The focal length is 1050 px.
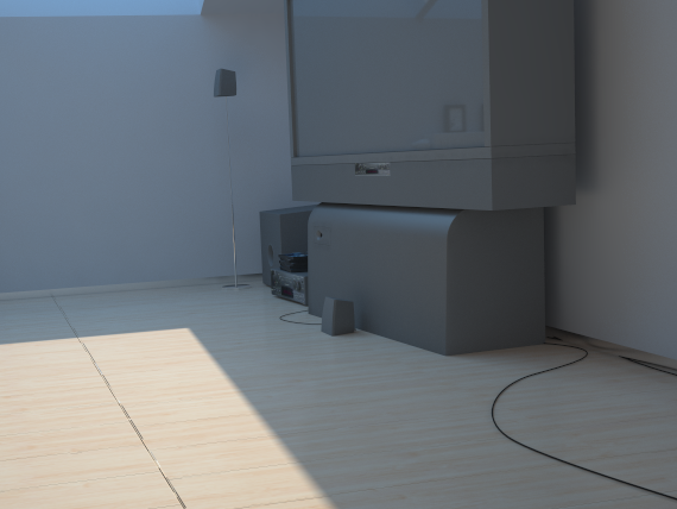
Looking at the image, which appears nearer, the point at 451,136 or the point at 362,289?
the point at 451,136

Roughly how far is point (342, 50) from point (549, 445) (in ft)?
7.47

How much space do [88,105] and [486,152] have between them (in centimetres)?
301

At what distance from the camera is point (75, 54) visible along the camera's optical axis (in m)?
5.65

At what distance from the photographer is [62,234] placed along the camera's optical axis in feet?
18.7

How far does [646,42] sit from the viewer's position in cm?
323

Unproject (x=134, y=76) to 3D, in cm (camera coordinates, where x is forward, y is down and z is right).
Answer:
(576, -98, -112)

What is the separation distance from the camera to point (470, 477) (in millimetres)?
2229

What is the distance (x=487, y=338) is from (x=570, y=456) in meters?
1.29

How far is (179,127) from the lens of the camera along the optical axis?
5.86 meters

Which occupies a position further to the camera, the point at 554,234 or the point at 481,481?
the point at 554,234

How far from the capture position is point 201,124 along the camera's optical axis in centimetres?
591

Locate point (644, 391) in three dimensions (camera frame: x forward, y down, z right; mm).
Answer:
(2963, 380, 843)

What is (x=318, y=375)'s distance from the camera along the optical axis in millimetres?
3337

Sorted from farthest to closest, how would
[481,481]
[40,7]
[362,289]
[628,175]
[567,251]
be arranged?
[40,7] → [362,289] → [567,251] → [628,175] → [481,481]

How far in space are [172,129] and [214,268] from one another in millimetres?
817

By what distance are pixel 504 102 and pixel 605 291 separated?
0.72 metres

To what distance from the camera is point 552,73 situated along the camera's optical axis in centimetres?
339

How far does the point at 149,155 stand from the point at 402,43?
2374mm

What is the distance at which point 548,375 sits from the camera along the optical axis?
10.6 ft

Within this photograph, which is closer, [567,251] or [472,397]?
[472,397]

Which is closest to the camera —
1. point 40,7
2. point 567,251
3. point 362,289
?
point 567,251

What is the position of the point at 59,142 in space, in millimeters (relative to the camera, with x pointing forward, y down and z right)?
(5657, -610, -1511)
